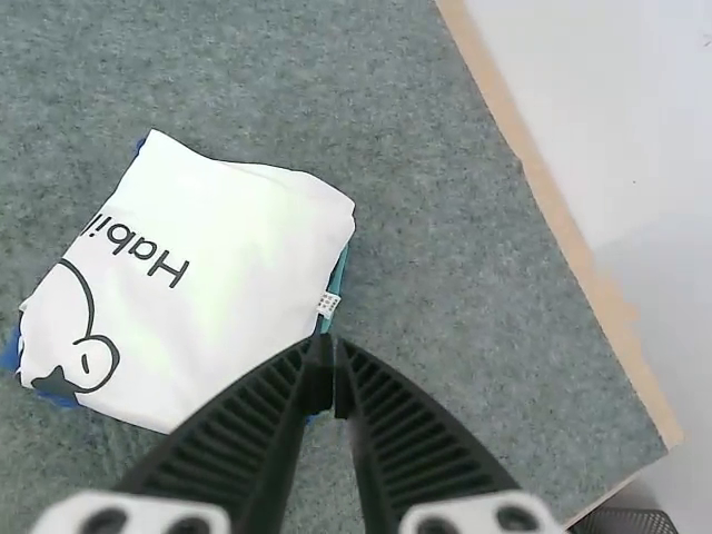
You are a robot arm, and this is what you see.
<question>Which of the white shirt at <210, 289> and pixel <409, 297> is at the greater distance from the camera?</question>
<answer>pixel <409, 297></answer>
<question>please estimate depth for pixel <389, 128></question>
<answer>around 46.0 cm</answer>
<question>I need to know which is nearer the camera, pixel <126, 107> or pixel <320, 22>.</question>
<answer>pixel <126, 107></answer>
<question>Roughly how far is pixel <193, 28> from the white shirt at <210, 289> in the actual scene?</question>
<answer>around 25.9 cm</answer>
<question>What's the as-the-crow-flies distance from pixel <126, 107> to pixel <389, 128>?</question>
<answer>around 21.8 cm</answer>
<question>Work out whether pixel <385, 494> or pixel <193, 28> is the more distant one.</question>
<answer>pixel <193, 28></answer>
